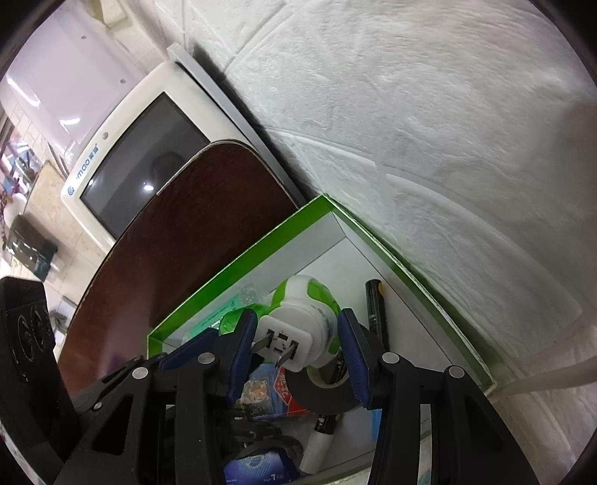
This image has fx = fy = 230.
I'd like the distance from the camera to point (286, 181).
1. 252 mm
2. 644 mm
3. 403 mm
1
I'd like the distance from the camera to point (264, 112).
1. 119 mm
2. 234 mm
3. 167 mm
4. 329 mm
3
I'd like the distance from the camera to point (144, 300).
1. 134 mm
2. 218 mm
2
